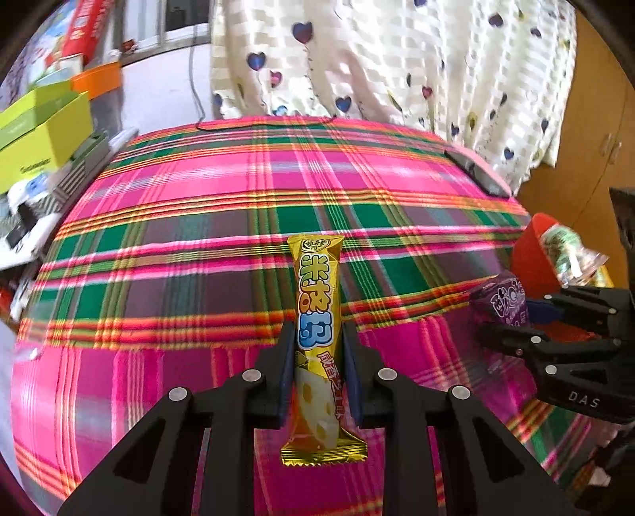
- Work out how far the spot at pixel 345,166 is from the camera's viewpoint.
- 0.31 metres
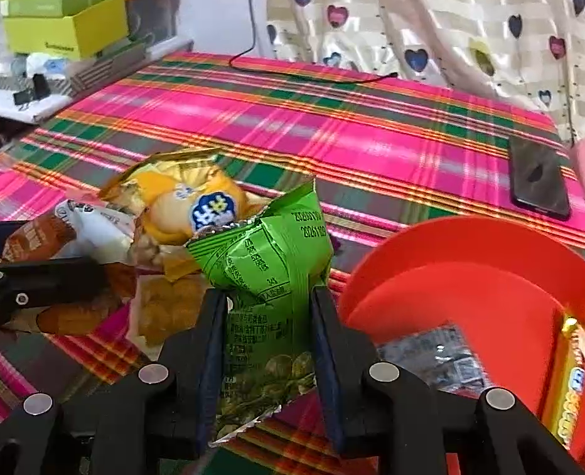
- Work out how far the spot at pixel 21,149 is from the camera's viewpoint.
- 0.44 metres
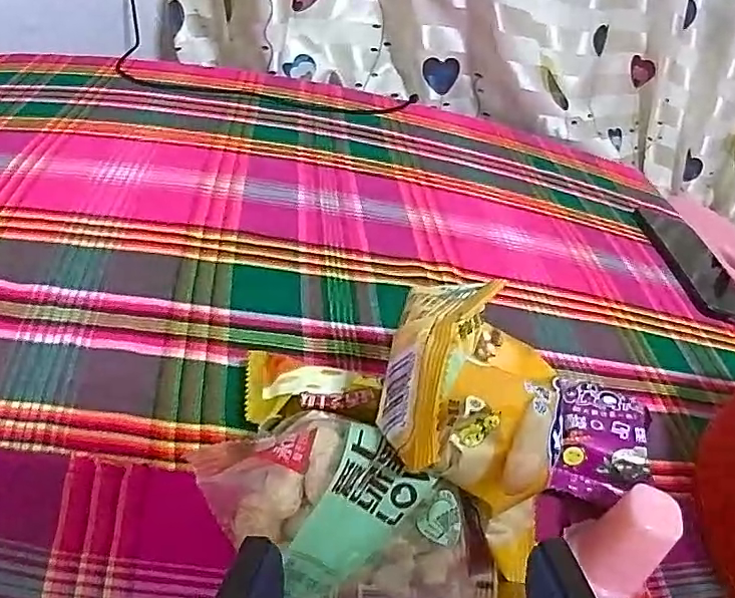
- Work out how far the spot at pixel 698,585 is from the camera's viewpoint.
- 0.23 metres
